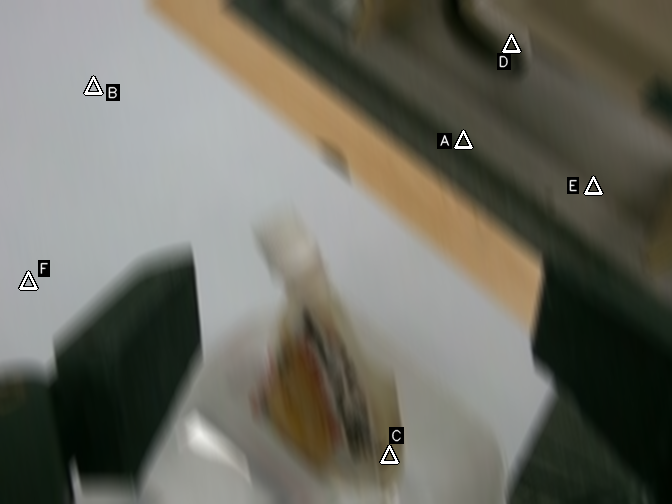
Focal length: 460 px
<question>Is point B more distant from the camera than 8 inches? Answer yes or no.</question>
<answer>yes</answer>
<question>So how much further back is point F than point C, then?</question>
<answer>The depth of point F exceeds that of point C by 4.9 inches.</answer>
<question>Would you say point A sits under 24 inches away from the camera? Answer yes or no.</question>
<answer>no</answer>
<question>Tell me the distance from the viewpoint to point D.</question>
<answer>Relative to the camera, point D sits at a depth of 64.7 inches.</answer>
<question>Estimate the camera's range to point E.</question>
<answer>In this image, the depth of point E is roughly 58.7 inches.</answer>
